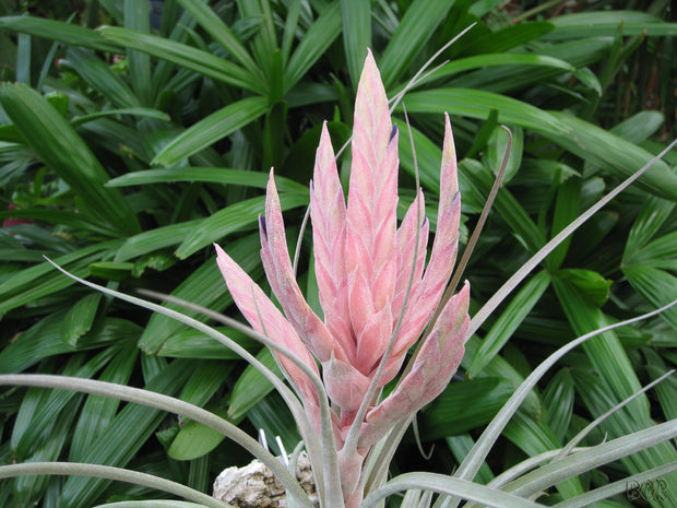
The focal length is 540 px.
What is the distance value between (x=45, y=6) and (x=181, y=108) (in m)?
0.87

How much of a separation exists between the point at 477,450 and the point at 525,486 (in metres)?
0.04

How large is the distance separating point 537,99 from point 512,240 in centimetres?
33

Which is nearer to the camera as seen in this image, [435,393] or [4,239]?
[435,393]

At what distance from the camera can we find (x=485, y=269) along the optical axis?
97 centimetres

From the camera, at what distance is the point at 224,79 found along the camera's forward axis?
0.90m

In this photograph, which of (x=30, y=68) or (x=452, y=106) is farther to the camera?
(x=30, y=68)

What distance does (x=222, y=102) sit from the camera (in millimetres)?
1139

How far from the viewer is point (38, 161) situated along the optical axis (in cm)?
114

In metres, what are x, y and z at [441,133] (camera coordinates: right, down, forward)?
(0.18, -0.21, 0.95)

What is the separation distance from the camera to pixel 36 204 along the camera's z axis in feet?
3.97

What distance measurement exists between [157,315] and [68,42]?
58 centimetres

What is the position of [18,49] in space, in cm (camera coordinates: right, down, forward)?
(-78, -50, 132)

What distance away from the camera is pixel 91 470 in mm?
308

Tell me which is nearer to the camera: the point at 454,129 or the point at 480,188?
the point at 480,188

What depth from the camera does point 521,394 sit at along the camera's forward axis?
1.23ft

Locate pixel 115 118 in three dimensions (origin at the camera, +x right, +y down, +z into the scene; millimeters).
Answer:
(-483, -293, 1168)

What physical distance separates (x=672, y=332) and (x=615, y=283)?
135 millimetres

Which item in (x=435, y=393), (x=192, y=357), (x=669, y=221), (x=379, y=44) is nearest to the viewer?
(x=435, y=393)

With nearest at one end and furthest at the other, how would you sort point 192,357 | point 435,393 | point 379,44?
point 435,393 → point 192,357 → point 379,44

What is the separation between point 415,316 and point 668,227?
790 mm

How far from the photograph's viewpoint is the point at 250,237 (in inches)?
35.0

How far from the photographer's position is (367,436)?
0.34 metres
